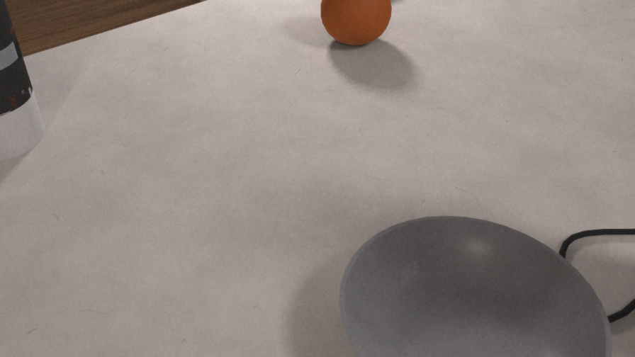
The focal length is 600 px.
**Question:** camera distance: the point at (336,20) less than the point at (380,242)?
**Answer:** Nope.

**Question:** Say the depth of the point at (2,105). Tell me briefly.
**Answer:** Depth: 46.7 centimetres.

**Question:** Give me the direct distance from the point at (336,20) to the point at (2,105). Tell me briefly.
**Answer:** I'd say 33.3 centimetres.

